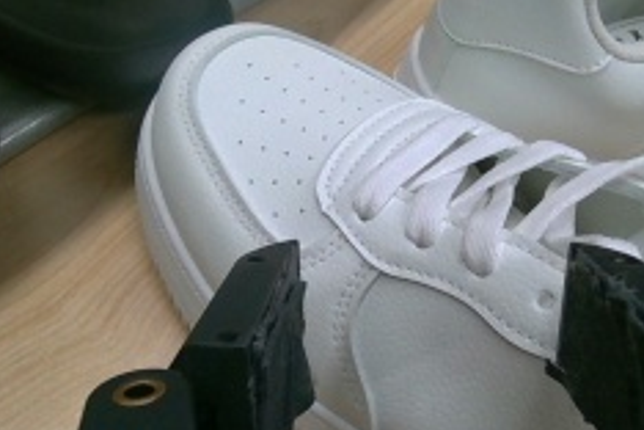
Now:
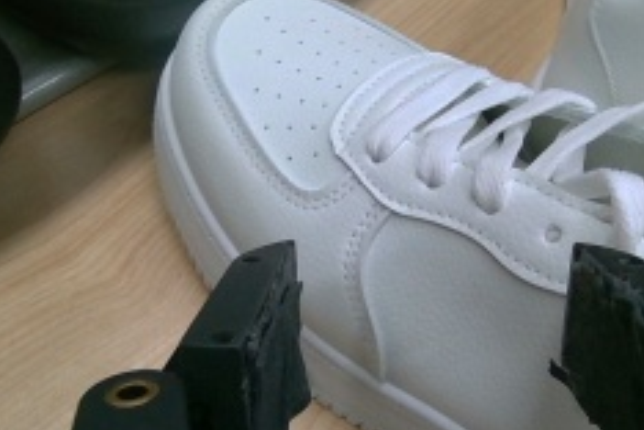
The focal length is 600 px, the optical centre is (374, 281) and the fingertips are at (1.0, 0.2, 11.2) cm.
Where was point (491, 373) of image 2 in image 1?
out of view
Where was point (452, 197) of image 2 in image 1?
[442, 258]
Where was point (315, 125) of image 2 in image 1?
[300, 179]
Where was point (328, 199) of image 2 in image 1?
[316, 258]
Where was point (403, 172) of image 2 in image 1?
[391, 231]
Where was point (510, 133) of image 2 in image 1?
[499, 189]
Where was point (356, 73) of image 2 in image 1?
[342, 122]
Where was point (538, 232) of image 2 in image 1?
[530, 298]
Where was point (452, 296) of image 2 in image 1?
[444, 359]
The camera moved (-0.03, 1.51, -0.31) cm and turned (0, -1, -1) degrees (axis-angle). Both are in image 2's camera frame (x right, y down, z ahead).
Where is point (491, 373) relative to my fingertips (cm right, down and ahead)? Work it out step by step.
In image 1: out of view, so can't triangulate
Depth by eye ~ 14.8 cm
Right of the camera = (x - centre x) * depth / focal length = (491 - 374) * 14.8 / 600 = 2.9 cm
Down from the camera = (y - centre y) * depth / focal length = (373 - 281) * 14.8 / 600 = 2.3 cm
From the fingertips = (right, down, depth) - fingertips = (2.9, 2.3, 14.8) - (1.0, 0.2, 11.2) = (1.9, 2.1, 3.6) cm
Would the fingertips close on that exact spot? no
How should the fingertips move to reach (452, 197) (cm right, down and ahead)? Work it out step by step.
In image 1: (442, 258)
Lens distortion: small
Without the rotation = (442, 258) rotated by (0, 1, 1) degrees = (453, 259)
Parallax in y = 259 - 197 = 62 px
Pixels from centre = 259 - 281 = -22 px
Depth = (focal length * move down - pixels from centre * move ahead) / parallax = (600 * 1.51 - (-22) * (-0.31)) / 62 = (906 - 6.82) / 62 = 899.18 / 62 = 14.5 cm
Right of the camera = (x - centre x) * depth / focal length = (452 - 374) * 14.5 / 600 = 1.9 cm
Down from the camera = (y - centre y) * depth / focal length = (197 - 281) * 14.5 / 600 = -2.0 cm
From the fingertips = (right, down, depth) - fingertips = (1.9, -2.0, 14.5) - (1.0, 0.2, 11.2) = (0.9, -2.2, 3.3) cm
Would the fingertips close on that exact spot? no
